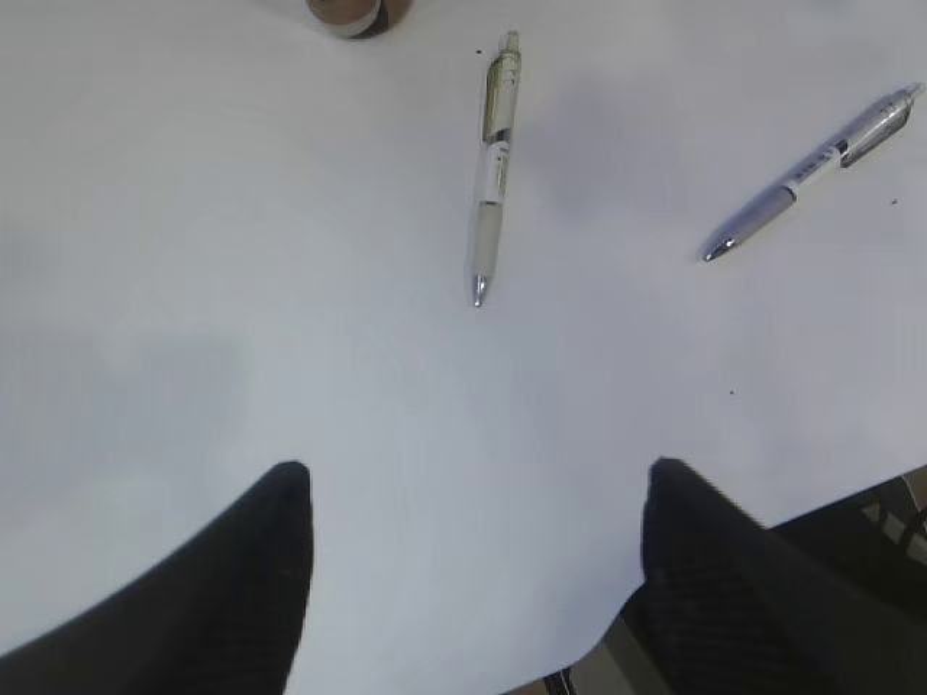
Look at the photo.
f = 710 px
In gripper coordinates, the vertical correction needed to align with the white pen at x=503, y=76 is 0.060 metres up.
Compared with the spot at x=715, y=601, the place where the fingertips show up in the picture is higher.
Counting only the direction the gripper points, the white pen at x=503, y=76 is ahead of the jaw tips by 0.298 metres.
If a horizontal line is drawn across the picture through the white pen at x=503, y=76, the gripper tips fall below it.
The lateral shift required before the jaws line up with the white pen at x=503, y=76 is 0.016 metres right.
